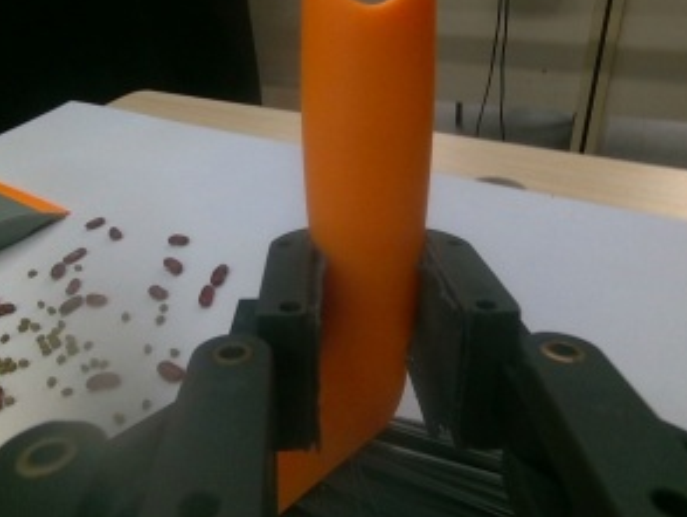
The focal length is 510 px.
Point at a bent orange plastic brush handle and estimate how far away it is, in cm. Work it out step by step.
Pixel: (365, 73)
Edges: (311, 233), (421, 239)
Size in pixels = sqrt((421 - 311)^2 + (239 - 233)^2) = 110 px
True size ≈ 1.9 cm
Distance from the camera = focal length * true size / size in pixels = 510 * 1.9 / 110 = 8.8 cm
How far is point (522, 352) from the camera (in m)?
0.069
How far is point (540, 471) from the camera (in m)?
0.064
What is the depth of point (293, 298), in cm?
7.6
